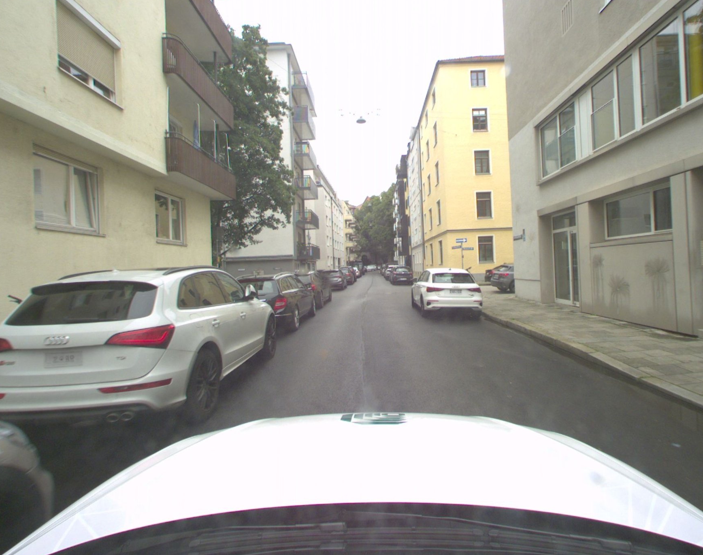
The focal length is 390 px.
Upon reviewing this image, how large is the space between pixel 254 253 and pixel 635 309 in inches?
1066

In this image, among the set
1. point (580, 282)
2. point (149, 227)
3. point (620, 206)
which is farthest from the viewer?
point (149, 227)

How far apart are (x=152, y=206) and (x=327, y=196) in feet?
153

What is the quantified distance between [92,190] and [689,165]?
1198 cm

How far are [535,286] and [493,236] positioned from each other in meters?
16.5

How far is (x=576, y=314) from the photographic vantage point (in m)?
9.79

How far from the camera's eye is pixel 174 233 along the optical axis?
13.2 meters

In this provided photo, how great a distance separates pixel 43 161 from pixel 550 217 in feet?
43.6

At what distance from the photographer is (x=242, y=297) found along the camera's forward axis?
614 centimetres

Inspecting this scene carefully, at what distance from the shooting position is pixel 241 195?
1730 centimetres

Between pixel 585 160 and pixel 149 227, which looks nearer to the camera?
pixel 585 160

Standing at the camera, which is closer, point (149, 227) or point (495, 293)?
point (149, 227)

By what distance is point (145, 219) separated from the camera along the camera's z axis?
35.4ft

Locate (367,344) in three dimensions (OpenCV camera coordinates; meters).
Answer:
(0.34, 1.26, 7.55)

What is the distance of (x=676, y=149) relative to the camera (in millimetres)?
6821

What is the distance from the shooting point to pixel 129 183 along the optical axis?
33.2 ft

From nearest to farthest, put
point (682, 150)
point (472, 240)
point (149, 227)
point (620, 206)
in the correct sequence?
point (682, 150), point (620, 206), point (149, 227), point (472, 240)

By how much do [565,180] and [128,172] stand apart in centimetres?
1179

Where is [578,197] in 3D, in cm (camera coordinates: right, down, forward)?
(599, -208, 998)

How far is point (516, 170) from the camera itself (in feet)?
47.8

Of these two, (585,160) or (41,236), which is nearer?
(41,236)

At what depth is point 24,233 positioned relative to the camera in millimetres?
7072

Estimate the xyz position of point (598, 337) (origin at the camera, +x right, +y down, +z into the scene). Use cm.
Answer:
(453, 107, 704)
